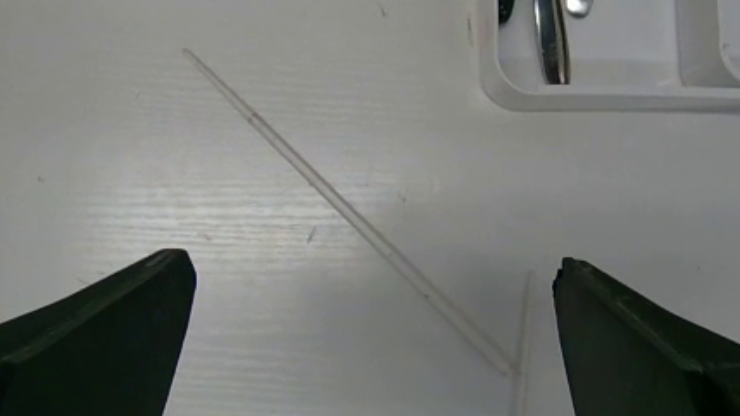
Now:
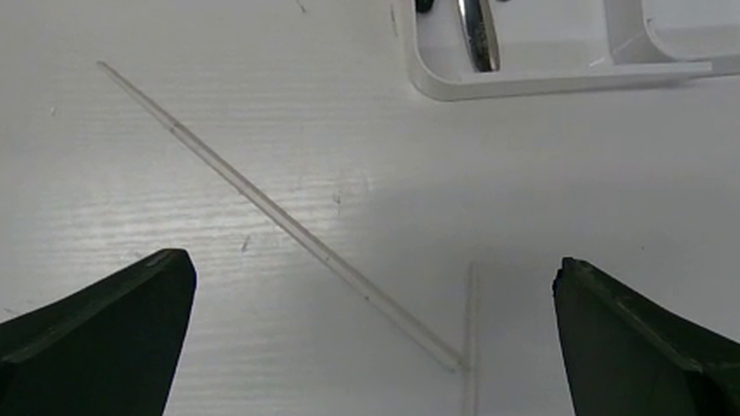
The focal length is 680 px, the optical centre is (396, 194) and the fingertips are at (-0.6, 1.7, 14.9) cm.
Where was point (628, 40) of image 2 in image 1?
[698, 64]
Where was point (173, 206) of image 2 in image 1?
[245, 192]
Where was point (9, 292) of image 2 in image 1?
[81, 265]
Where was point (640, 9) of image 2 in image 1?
[717, 35]
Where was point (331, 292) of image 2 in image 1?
[391, 287]
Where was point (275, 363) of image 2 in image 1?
[330, 353]
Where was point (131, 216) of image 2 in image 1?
[204, 199]
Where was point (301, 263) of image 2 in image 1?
[363, 257]
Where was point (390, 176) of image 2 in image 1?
[456, 180]
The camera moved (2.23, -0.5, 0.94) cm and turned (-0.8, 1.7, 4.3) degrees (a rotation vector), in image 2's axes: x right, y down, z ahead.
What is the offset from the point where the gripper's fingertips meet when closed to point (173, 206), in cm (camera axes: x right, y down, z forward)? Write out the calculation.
Match in image 1: (245, 192)
Lens distortion: small
Corrected for the turn = (245, 192) rotated by (0.8, -1.7, -4.3) degrees = (224, 195)
Parallax in x = 224 − 173 = 51 px
Pixels from centre = 224 − 396 = -172 px
Depth = (focal length × move right − pixels from centre × move ahead) / parallax = (680 × 2.23 − (-172) × 0.94) / 51 = (1516.4 − (-161.68)) / 51 = 1678.08 / 51 = 32.9 cm
Right of the camera = (x − centre x) × depth / focal length = (173 − 396) × 32.9 / 680 = -10.8 cm
Down from the camera = (y − centre y) × depth / focal length = (206 − 194) × 32.9 / 680 = 0.6 cm
Offset = (right, down, depth) − fingertips = (-10.8, 0.6, 32.9) − (-0.6, 1.7, 14.9) = (-10.2, -1.1, 18.0) cm
If I closed now, would that point be between the fingertips? no
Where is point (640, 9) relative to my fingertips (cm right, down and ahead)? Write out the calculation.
Match in image 1: (717, 35)
Lens distortion: small
Corrected for the turn = (717, 35) rotated by (0.8, -1.7, -4.3) degrees = (681, 4)
Parallax in x = 681 − 640 = 41 px
Pixels from centre = 681 − 396 = 285 px
Depth = (focal length × move right − pixels from centre × move ahead) / parallax = (680 × 2.23 − 285 × 0.94) / 41 = (1516.4 − 267.9) / 41 = 1248.5 / 41 = 30.5 cm
Right of the camera = (x − centre x) × depth / focal length = (640 − 396) × 30.5 / 680 = 10.9 cm
Down from the camera = (y − centre y) × depth / focal length = (9 − 194) × 30.5 / 680 = -8.3 cm
Offset = (right, down, depth) − fingertips = (10.9, -8.3, 30.5) − (-0.6, 1.7, 14.9) = (11.5, -10.0, 15.6) cm
If I closed now, would that point be between the fingertips? no
